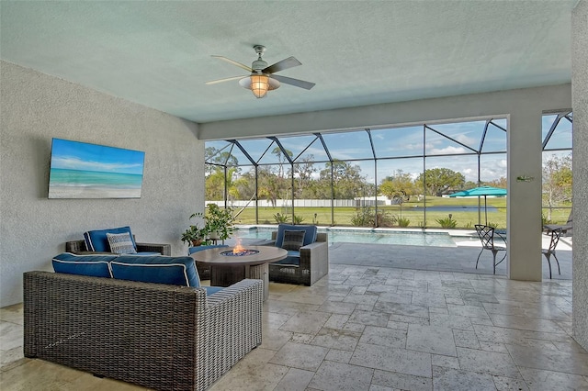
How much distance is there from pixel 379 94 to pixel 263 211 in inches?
296

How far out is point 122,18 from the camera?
295 cm

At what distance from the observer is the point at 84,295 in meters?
2.34

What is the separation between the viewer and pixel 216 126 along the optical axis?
7023 millimetres

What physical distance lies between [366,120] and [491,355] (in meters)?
4.10

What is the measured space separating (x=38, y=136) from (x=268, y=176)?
25.8 ft

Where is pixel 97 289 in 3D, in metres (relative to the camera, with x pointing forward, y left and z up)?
(2.29, 1.34, -0.64)

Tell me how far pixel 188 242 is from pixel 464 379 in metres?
5.38

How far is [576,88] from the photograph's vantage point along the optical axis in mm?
2984

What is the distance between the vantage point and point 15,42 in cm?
340

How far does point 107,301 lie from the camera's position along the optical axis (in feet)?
7.44

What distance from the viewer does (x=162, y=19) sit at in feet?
9.75

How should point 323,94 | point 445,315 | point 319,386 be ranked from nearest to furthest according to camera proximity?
point 319,386, point 445,315, point 323,94

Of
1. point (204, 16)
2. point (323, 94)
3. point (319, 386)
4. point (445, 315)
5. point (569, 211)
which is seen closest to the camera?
point (319, 386)

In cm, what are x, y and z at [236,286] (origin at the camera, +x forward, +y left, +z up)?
(266, 46, -73)

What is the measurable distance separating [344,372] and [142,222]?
4.55 meters

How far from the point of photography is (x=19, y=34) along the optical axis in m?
3.23

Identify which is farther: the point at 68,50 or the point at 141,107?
the point at 141,107

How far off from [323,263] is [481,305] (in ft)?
7.19

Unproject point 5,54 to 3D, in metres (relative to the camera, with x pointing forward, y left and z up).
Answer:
(3.68, 3.17, 1.55)

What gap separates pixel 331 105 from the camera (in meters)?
5.79

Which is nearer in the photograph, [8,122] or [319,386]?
[319,386]

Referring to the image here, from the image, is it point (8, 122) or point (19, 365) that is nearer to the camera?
point (19, 365)
